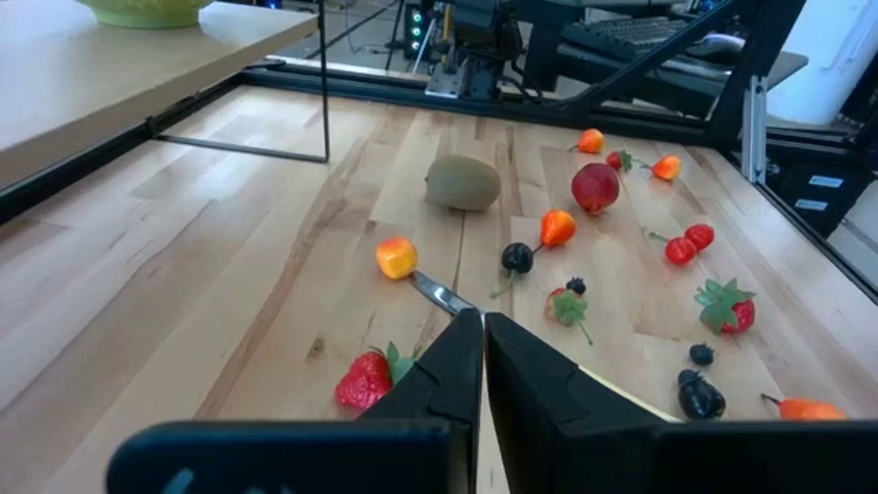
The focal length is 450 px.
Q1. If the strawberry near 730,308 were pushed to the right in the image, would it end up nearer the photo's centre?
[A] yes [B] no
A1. B

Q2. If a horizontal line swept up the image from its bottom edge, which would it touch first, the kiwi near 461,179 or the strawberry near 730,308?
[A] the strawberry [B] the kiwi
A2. A

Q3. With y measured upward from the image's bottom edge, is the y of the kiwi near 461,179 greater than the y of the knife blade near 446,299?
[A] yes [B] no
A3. A

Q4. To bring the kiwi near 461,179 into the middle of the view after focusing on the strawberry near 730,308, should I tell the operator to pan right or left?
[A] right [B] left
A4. B

